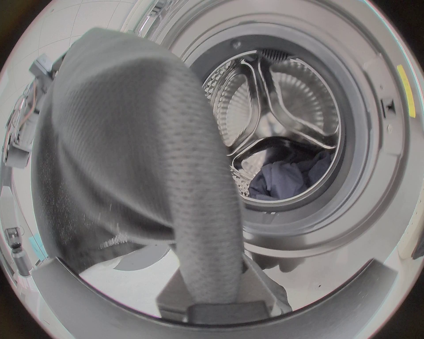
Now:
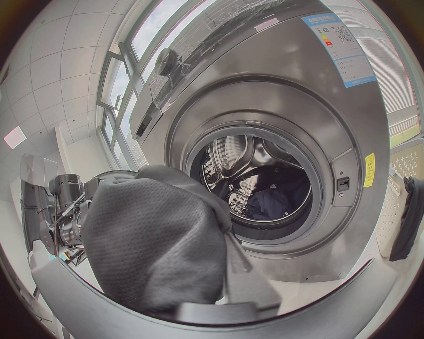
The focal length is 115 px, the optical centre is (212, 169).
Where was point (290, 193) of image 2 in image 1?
[305, 170]
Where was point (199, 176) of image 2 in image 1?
hidden
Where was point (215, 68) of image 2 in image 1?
out of view
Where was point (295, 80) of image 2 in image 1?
out of view
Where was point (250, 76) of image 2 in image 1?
out of view
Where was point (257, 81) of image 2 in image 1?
out of view
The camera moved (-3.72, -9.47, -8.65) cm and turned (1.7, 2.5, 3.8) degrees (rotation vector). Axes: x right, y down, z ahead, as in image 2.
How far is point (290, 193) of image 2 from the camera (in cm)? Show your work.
Match in image 1: (305, 170)
Lens distortion: too large to triangulate
Depth: about 35.7 cm
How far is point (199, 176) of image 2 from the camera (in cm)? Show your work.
Match in image 1: hidden, so can't triangulate
Depth: about 34.1 cm
